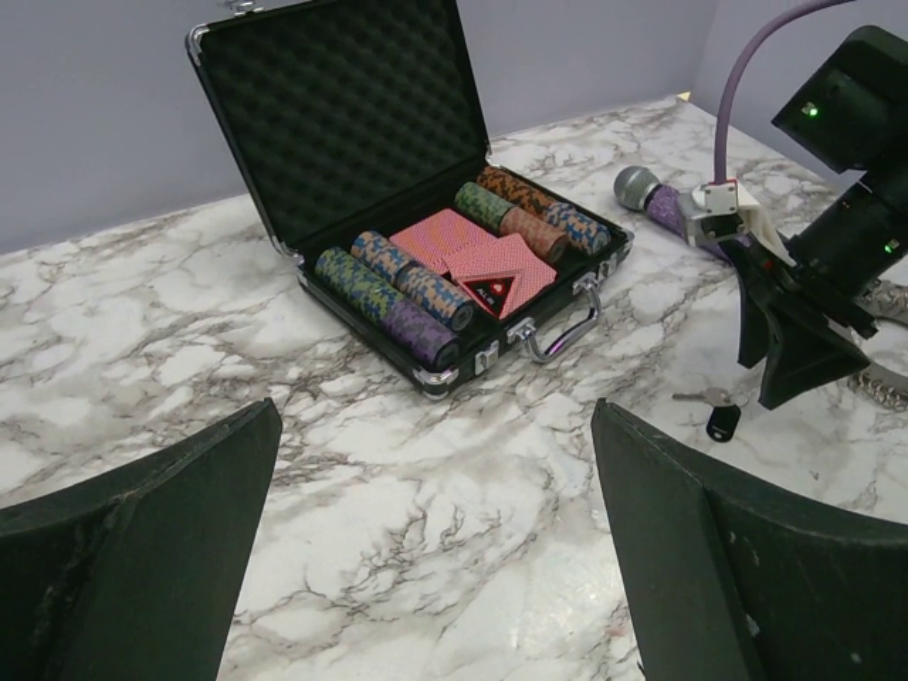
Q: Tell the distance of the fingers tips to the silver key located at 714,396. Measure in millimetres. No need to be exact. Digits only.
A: 423
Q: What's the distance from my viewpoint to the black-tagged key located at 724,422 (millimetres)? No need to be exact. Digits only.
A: 476
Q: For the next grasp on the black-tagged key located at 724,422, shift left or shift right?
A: right
